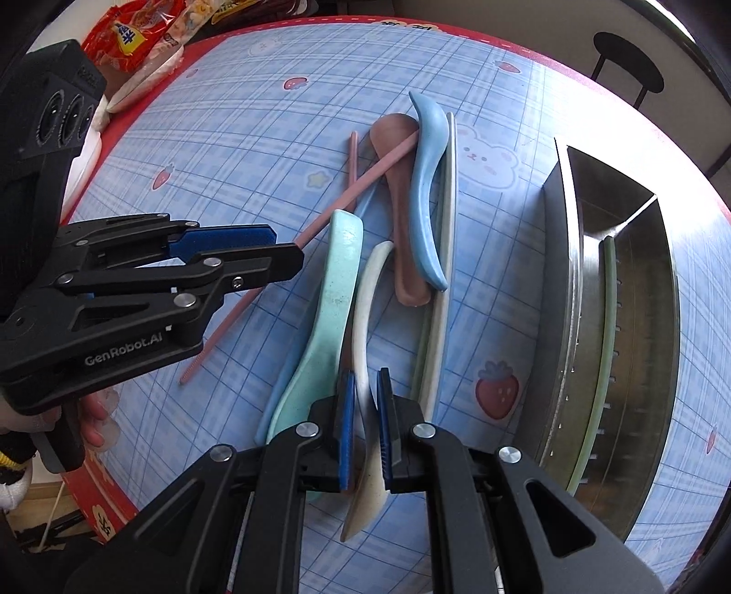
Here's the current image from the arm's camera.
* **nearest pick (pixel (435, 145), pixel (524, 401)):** Pixel (524, 401).
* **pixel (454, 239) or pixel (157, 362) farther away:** Pixel (454, 239).
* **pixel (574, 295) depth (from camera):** 3.7 inches.
